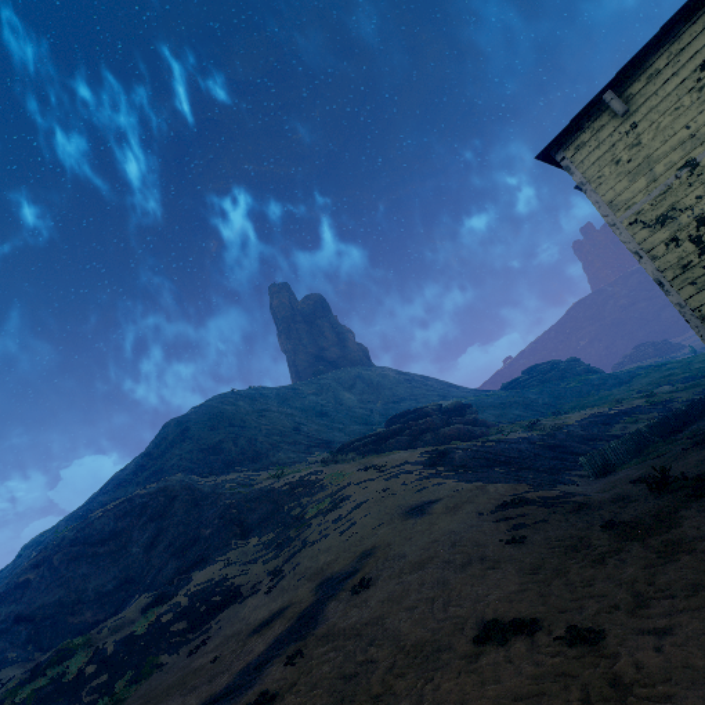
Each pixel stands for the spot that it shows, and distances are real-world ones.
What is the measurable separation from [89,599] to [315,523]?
1526 centimetres

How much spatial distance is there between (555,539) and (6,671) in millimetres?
24531

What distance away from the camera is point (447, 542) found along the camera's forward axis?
1053 cm

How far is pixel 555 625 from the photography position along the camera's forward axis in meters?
5.05

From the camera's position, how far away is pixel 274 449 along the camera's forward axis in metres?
38.4

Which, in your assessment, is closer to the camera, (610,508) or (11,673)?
(610,508)

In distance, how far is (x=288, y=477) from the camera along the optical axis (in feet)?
85.2

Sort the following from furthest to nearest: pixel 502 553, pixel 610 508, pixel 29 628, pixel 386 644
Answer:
pixel 29 628, pixel 610 508, pixel 502 553, pixel 386 644

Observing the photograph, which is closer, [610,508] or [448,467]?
[610,508]

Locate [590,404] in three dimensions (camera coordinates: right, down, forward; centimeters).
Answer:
(2549, 581, 4881)

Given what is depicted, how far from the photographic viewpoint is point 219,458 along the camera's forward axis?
38.7 metres

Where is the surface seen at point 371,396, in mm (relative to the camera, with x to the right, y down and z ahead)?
(2945, 7659, 74743)

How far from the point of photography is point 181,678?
35.8 feet

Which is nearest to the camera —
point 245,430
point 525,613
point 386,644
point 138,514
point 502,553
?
point 525,613

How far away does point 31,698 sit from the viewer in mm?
14694

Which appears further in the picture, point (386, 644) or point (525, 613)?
point (386, 644)

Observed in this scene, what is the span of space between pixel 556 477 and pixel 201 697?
618 inches

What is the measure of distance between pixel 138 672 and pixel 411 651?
42.0ft

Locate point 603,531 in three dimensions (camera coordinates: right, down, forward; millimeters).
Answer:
(4870, 3530, 8694)

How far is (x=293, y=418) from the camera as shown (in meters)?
50.4

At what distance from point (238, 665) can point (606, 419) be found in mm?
31061

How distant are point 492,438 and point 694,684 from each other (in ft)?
91.2

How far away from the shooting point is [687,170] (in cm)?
810
